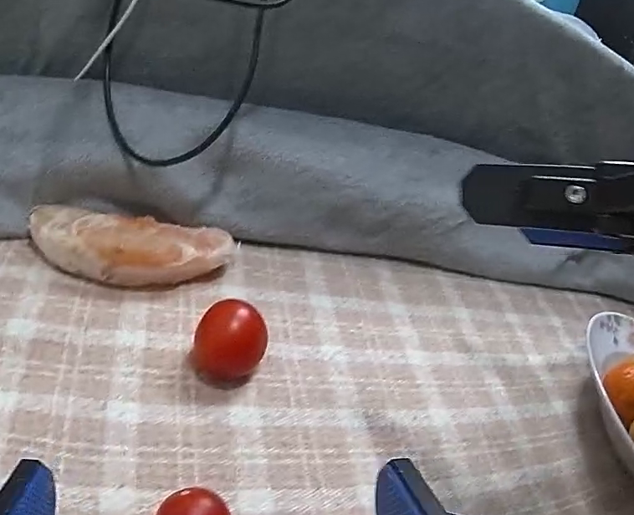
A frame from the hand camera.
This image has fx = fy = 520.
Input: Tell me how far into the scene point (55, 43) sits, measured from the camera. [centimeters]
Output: Approx. 25.2 cm.
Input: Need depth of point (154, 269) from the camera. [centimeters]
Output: Approx. 23.2 cm.
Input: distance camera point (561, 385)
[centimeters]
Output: Approx. 29.7 cm.
